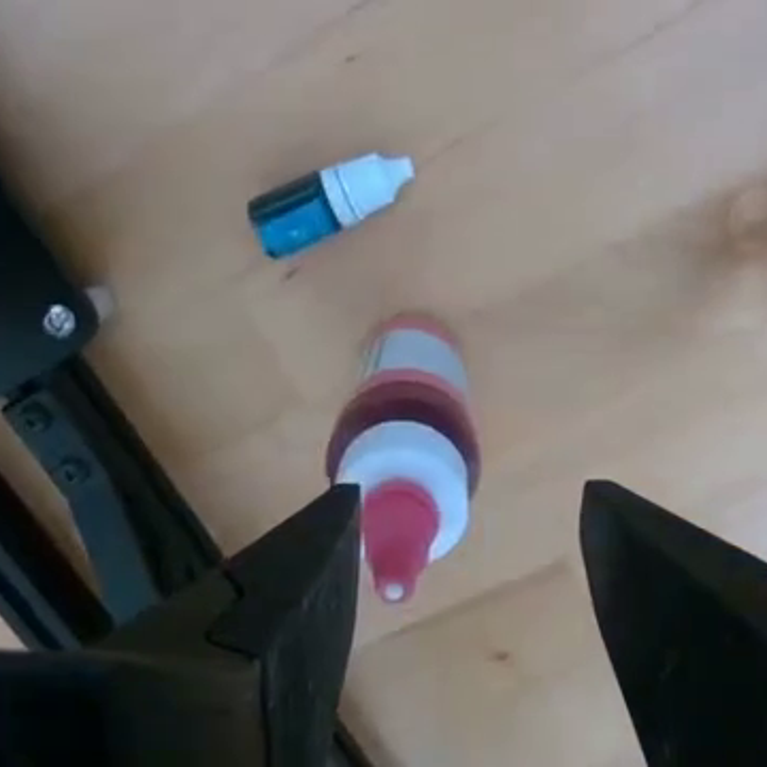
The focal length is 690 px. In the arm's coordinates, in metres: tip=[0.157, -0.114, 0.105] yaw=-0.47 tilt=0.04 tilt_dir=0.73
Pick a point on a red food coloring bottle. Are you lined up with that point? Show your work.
Red food coloring bottle: pixel (408, 435)
Going straight down, the gripper lands at: (433, 420)
Error right in the image ≈ -0.006 m
Error up in the image ≈ -0.002 m
Image right, in the arm's axes = (cos(yaw), sin(yaw)) = (cos(-0.47), sin(-0.47)) = (0.892, -0.453)
Image up, in the arm's axes = (-sin(yaw), cos(yaw)) = (0.453, 0.892)
Move = error right × image right + error up × image up = -0.006 × (0.892, -0.453) + (-0.002) × (0.453, 0.892) = (-0.006, 0.001) m
New position = tip + move = (0.157, -0.114) + (-0.006, 0.001) = (0.151, -0.113) m
Distance to move = √((-0.006)² + 0.001²) = 0.006 m
Lined up (within 0.02 m)? 0.006 < 0.02, so yes
